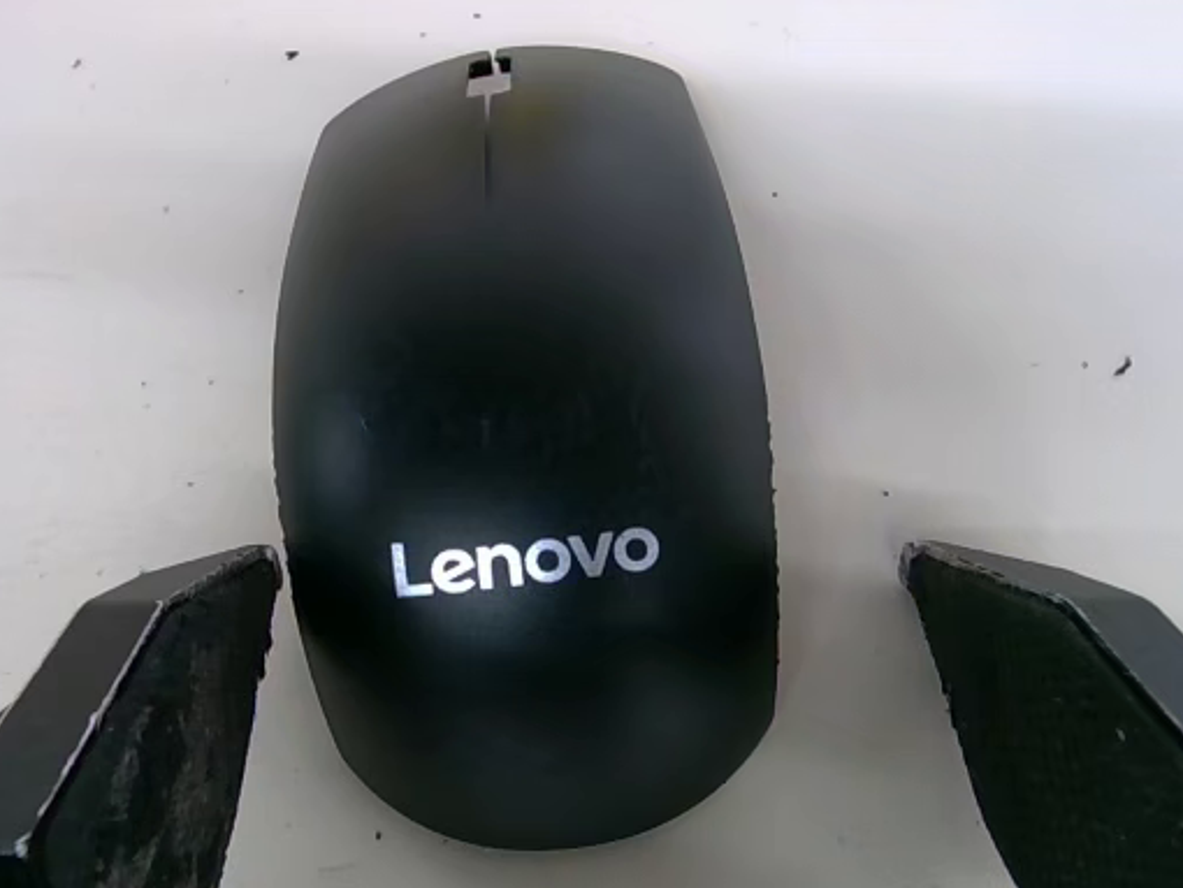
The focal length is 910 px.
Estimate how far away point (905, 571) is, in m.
0.10
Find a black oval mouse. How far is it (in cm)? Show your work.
Location: (520, 437)
Edge pixels: (276, 470), (766, 429)
Size in the image = sqrt((766 - 276)^2 + (470 - 429)^2) = 492 px
Physical size ≈ 5.3 cm
Depth = focal length * physical size / size in the image = 910 * 5.3 / 492 = 9.8 cm
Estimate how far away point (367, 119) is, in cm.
11.9
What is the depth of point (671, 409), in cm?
9.3
